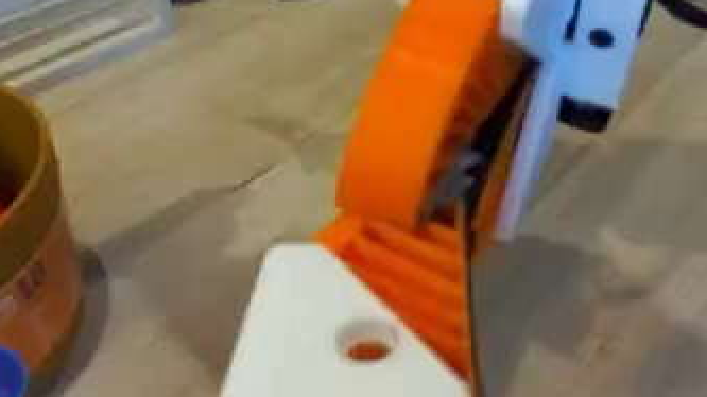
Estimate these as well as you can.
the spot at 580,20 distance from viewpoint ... 219 millimeters
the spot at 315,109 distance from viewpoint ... 489 millimeters
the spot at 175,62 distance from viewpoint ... 537 millimeters
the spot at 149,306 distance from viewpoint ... 379 millimeters
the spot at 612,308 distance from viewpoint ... 360 millimeters
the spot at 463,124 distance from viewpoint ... 163 millimeters
